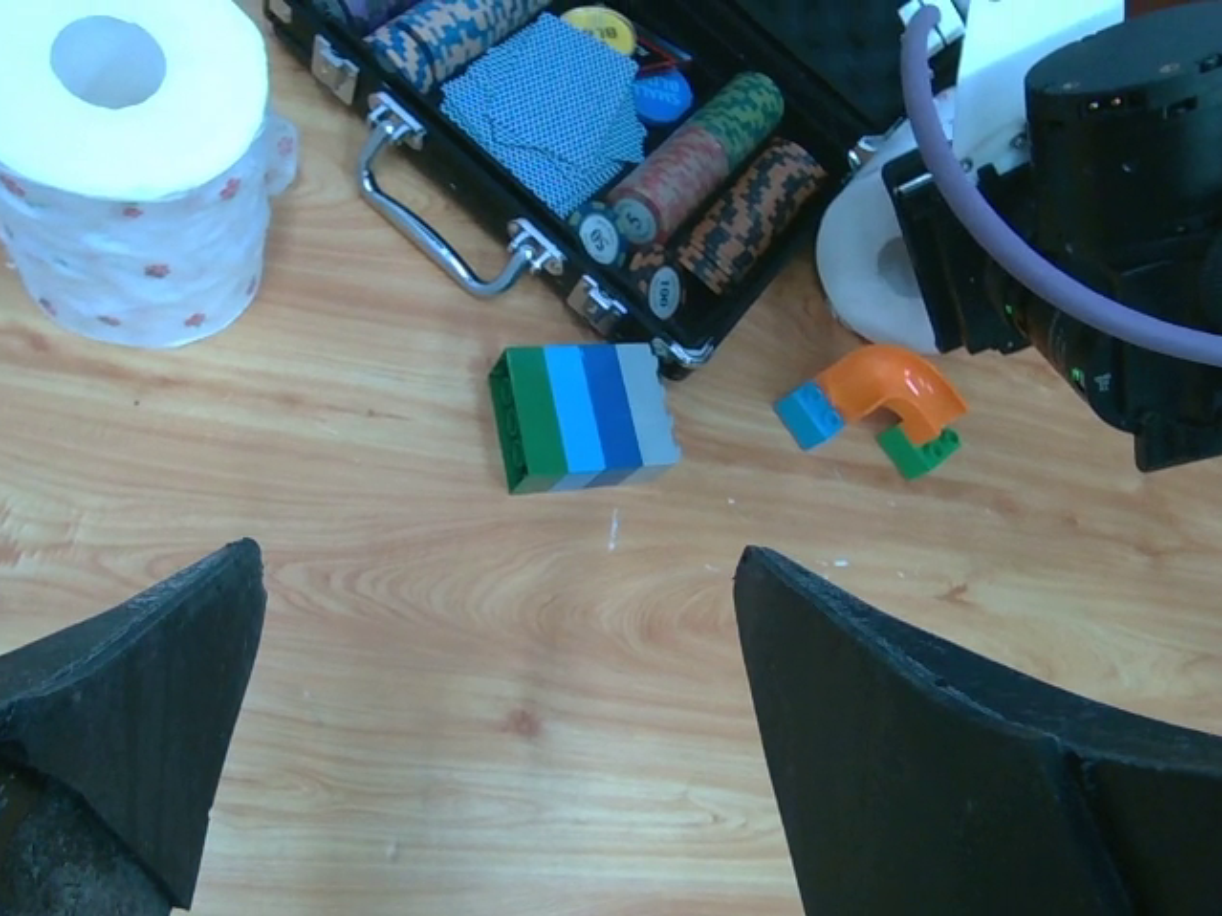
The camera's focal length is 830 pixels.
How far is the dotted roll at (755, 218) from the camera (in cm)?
45.6
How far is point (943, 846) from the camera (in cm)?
8.0
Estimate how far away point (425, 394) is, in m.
0.404
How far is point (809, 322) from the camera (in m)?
0.493
